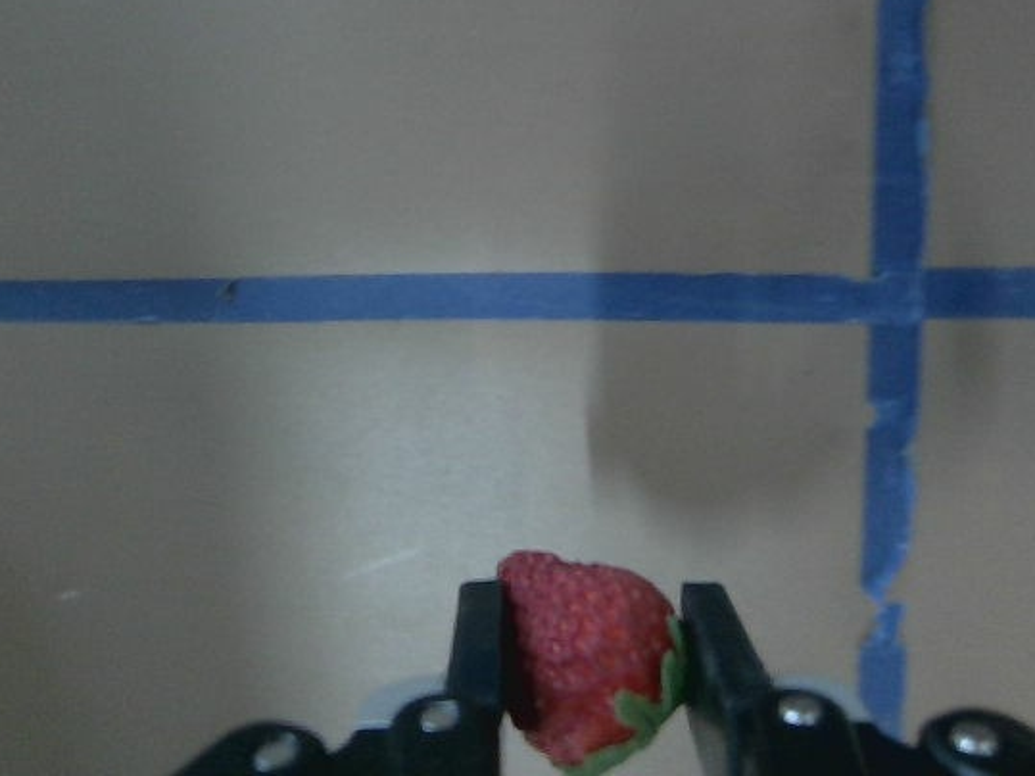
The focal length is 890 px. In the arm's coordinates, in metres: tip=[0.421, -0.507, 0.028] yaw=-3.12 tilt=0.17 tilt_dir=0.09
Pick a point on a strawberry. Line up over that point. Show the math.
Strawberry: at (596, 679)
Going straight down, the gripper lands at: (592, 638)
Offset right in the picture ≈ 0.003 m
Offset up in the picture ≈ 0.007 m, after correcting for the viewing angle (in raw pixels, the point is below the landing spot)
Picture right, in the arm's axes = (cos(yaw), sin(yaw)) = (cos(-3.12), sin(-3.12)) = (-1.000, -0.022)
Picture up, in the arm's axes = (-sin(yaw), cos(yaw)) = (0.022, -1.000)
Move = offset right * picture right + offset up * picture up = 0.003 * (-1.000, -0.022) + 0.007 * (0.022, -1.000) = (-0.003, -0.007) m
Goal = tip + move = (0.421, -0.507) + (-0.003, -0.007) = (0.418, -0.514) m
Distance to move = sqrt((-0.003)^2 + (-0.007)^2) = 0.008 m
Lined up to begin with (within 0.02 m)? 0.008 < 0.02, so yes
